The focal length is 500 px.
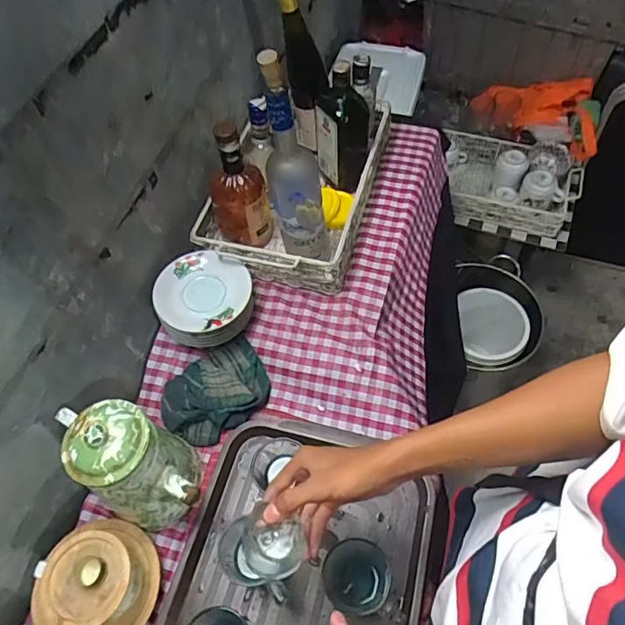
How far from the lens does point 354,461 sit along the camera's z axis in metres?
0.453

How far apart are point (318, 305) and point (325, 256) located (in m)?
0.086

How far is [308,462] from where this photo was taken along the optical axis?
479 mm

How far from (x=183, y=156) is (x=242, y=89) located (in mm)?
218

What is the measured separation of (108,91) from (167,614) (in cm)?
65.1

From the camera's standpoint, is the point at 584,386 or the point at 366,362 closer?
the point at 584,386

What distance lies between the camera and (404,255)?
35.10 inches

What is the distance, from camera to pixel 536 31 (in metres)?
1.406

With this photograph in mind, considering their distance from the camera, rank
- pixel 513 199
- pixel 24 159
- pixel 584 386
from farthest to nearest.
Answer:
pixel 513 199, pixel 24 159, pixel 584 386

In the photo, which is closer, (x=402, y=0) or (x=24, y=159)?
(x=24, y=159)

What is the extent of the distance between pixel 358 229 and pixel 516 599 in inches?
25.07

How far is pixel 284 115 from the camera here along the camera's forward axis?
1.954 ft

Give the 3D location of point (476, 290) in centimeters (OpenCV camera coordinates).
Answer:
(45.2, -6.1, 137.0)

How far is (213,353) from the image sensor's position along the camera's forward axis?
31.12 inches

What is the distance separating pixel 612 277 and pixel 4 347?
1.833m

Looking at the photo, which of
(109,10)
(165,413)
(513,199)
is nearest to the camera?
(109,10)

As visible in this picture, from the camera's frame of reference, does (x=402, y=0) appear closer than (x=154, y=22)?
No

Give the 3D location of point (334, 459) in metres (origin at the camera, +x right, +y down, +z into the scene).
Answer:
(0.021, 0.137, 0.463)

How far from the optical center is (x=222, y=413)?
0.738 meters

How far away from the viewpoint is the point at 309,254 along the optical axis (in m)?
0.827

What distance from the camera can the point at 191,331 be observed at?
2.402 feet

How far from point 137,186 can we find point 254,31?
16.30 inches

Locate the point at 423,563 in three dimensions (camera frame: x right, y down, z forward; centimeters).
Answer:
(14.5, 32.7, 65.0)
